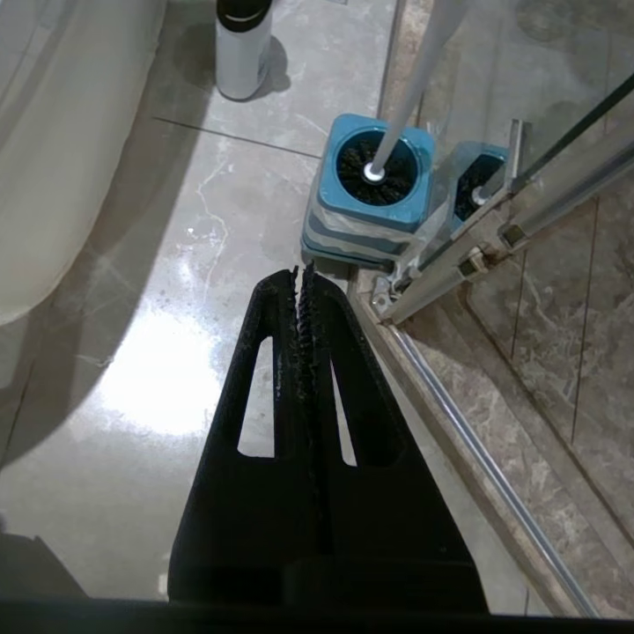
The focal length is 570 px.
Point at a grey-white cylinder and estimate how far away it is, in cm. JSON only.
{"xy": [242, 25], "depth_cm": 59.5}
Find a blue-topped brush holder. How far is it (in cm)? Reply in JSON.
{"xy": [356, 232], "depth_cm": 55.6}
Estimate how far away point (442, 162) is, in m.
0.52
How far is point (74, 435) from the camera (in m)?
0.64
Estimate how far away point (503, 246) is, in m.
0.37
